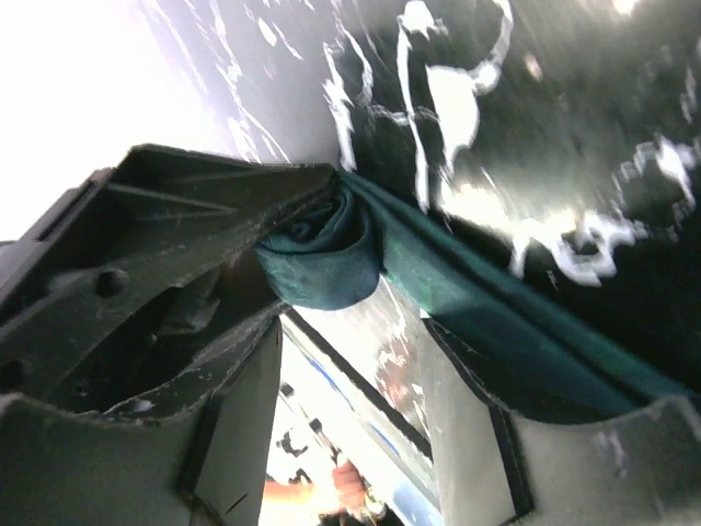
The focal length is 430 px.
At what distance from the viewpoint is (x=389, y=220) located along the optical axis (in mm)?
141

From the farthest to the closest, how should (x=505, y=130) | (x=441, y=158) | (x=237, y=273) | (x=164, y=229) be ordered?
(x=237, y=273)
(x=164, y=229)
(x=441, y=158)
(x=505, y=130)

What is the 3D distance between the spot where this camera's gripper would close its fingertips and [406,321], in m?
0.055

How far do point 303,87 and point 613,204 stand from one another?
0.104 meters

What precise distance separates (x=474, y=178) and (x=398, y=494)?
59.7cm

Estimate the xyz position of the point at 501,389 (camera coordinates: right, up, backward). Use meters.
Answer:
(0.029, -0.024, -0.084)

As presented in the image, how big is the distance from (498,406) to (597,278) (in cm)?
4.1

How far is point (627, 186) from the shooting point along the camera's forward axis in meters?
0.076

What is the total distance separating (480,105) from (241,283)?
0.399ft

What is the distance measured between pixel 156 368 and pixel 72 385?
29 mm

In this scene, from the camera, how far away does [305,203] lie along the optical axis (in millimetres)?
143

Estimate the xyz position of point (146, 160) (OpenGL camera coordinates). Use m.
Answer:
(-0.078, 0.040, -0.160)

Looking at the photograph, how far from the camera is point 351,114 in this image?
132mm

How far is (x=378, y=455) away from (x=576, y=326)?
456 mm

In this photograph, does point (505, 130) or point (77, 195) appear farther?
point (77, 195)

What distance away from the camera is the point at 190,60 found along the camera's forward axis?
218 millimetres

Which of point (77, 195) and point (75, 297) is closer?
point (75, 297)

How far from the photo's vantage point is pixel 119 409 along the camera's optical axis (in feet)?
0.235

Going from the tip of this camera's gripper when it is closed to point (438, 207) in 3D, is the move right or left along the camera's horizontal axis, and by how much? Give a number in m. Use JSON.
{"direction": "right", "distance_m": 0.026}

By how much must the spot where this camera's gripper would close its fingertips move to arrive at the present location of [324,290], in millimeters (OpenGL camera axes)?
(-9, 11, -1)

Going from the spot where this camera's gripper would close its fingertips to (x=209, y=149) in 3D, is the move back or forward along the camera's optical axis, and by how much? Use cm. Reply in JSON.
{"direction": "forward", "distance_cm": 14.3}

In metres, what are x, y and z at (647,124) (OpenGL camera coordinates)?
(0.046, 0.023, -0.067)

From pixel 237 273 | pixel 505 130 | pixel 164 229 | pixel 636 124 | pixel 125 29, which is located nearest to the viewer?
pixel 636 124

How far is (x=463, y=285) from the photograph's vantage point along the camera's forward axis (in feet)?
0.409

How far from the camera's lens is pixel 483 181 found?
10.4cm

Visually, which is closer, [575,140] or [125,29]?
[575,140]

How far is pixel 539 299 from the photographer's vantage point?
0.109m
